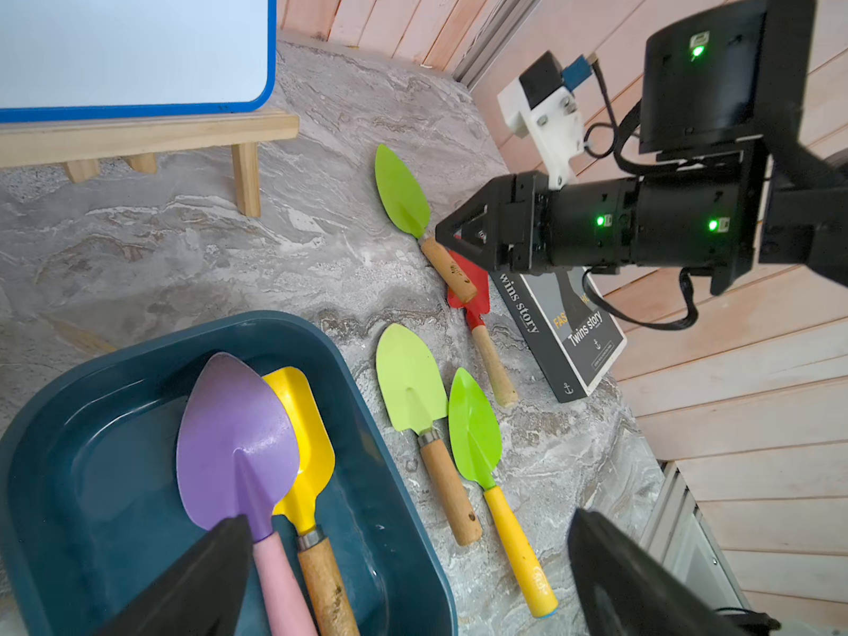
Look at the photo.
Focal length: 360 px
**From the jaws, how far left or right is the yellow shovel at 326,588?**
From here, 5.4 cm left.

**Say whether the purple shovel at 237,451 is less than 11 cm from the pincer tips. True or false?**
false

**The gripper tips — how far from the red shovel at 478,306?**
The gap is 36.2 cm.

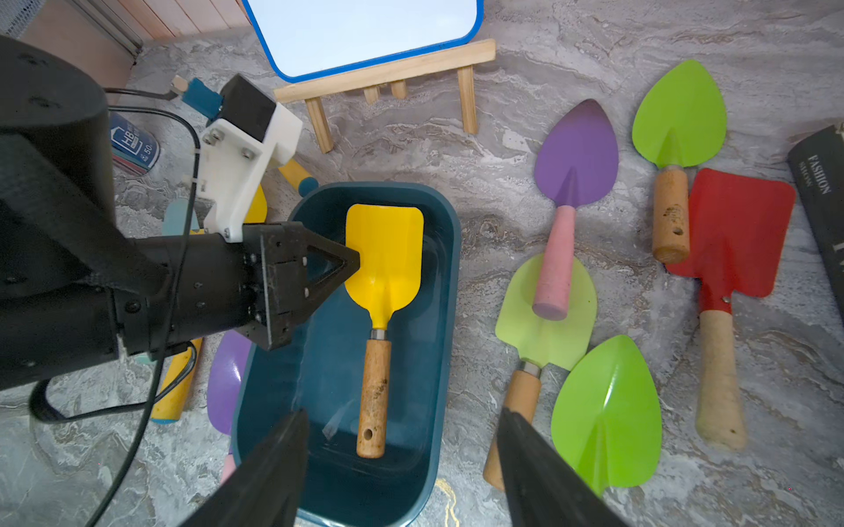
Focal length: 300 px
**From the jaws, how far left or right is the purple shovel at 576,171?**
From here, 16.9 cm right.

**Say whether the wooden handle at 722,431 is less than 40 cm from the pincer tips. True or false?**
true

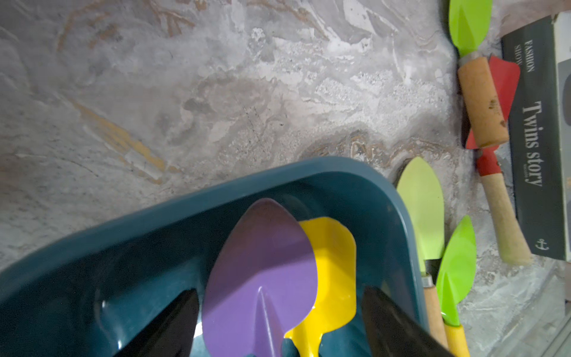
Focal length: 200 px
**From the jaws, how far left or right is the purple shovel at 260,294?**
From here, 1.1 cm left.

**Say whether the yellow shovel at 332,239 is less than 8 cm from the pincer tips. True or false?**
true

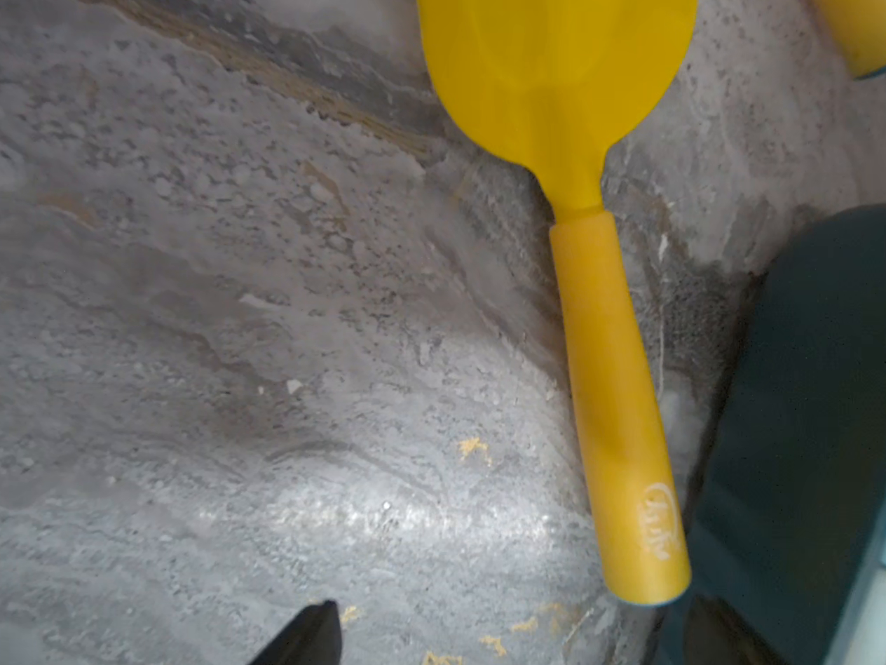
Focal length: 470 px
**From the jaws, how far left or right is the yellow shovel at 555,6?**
From here, 0.9 cm right.

